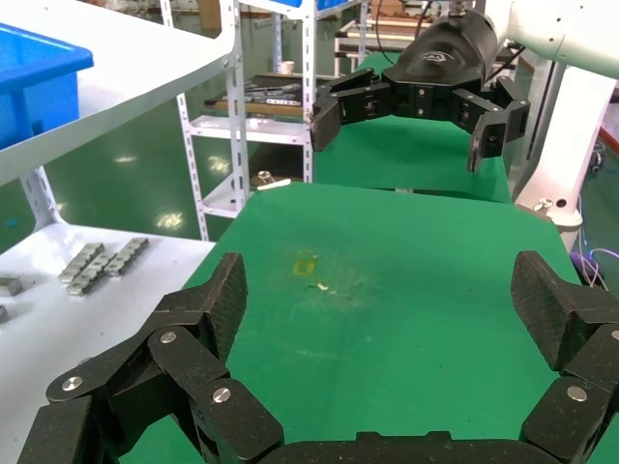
pixel (73, 72) further from lens than pixel (308, 219)
Answer yes or no.
No.
Do you think pixel (338, 261) or pixel (263, 398) is closer to the camera?
Pixel (263, 398).
what is distance of pixel (540, 207) to the camera
Approx. 58.2in.
Between pixel (265, 125) and pixel (338, 261), what's the distance?
Approx. 31.7in.
Which is further off, pixel (312, 249) or pixel (265, 125)?
Pixel (265, 125).
